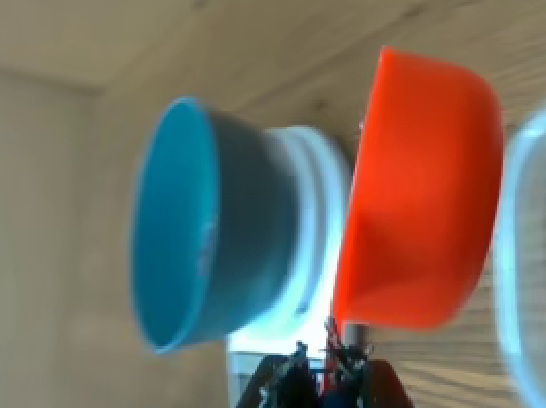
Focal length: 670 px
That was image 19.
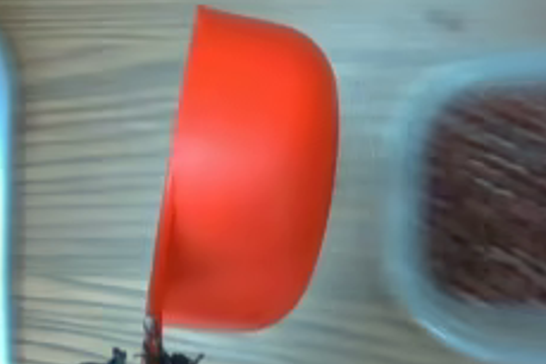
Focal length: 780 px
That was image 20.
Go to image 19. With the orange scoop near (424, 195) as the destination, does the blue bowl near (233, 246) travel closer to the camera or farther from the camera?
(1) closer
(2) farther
(1) closer
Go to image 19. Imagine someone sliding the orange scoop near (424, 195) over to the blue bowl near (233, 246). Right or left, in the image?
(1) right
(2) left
(2) left
